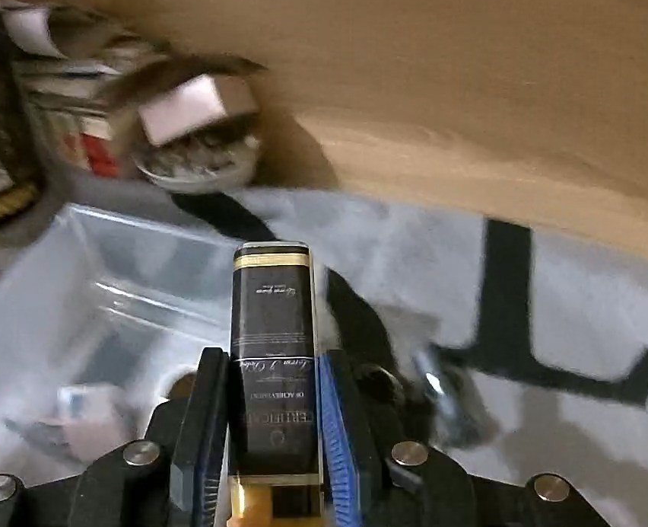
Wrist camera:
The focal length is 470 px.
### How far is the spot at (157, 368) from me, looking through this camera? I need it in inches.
10.6 inches

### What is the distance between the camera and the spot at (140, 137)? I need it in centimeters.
37.0 centimeters

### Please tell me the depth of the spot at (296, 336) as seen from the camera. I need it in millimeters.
120 millimeters

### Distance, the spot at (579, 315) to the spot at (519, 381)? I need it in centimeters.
8.1 centimeters

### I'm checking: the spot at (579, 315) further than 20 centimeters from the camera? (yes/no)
yes

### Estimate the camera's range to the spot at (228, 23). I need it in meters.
0.363 meters

